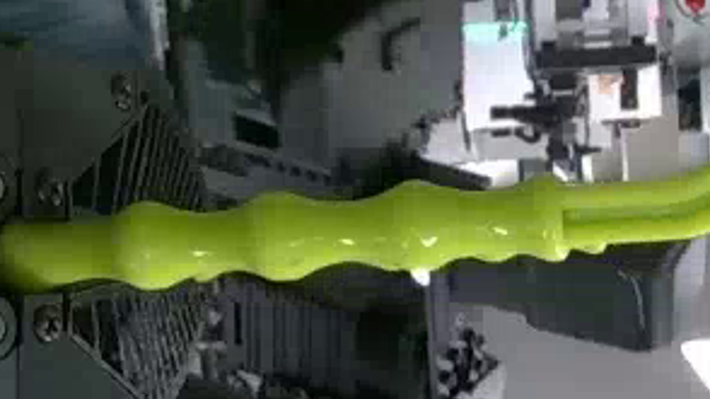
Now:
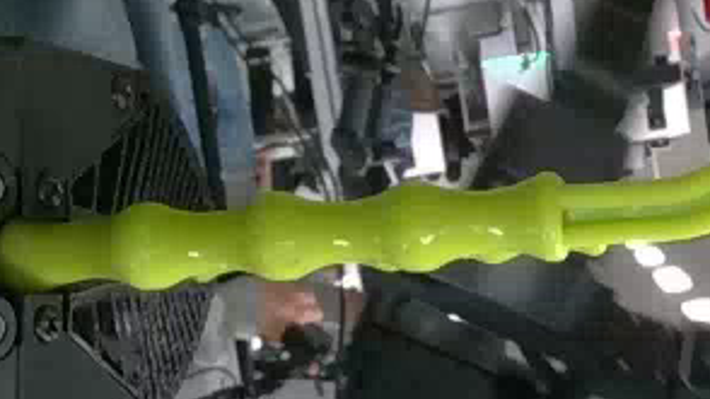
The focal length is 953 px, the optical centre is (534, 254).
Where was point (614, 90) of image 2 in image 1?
moved
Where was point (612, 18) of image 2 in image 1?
moved
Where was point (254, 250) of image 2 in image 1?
moved
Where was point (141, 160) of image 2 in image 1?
on the gripper
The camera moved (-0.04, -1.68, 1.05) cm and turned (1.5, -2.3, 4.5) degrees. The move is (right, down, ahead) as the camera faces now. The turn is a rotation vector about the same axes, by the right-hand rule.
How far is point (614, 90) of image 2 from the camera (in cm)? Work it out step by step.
In image 1: it moved, so can't triangulate
Depth by eye ≈ 33.5 cm
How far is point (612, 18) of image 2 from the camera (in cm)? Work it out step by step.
In image 1: it moved, so can't triangulate
Depth by eye ≈ 33.3 cm
